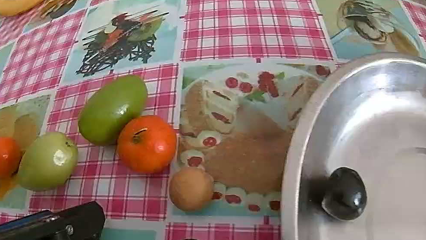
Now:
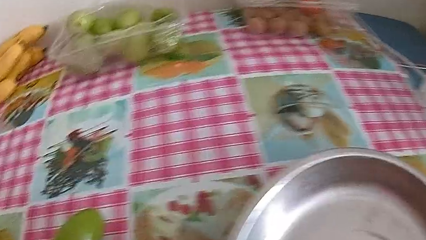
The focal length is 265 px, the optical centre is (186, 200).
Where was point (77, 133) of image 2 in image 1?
[123, 17]
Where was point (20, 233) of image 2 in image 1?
[46, 115]
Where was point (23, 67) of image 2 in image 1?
out of view
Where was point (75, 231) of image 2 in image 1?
[110, 97]
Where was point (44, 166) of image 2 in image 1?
[82, 49]
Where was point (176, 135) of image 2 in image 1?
[236, 19]
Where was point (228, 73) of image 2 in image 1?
out of view
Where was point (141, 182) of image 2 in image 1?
[194, 58]
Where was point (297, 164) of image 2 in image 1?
[375, 56]
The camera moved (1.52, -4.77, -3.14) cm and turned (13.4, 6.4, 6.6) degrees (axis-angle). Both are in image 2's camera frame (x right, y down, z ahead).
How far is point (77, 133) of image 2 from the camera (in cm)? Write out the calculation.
Match in image 1: (123, 17)
Lens distortion: too large to triangulate
Estimated depth ≈ 28.0 cm
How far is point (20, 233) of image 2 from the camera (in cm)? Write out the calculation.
Match in image 1: (46, 115)
Lens distortion: too large to triangulate
Estimated depth ≈ 23.9 cm
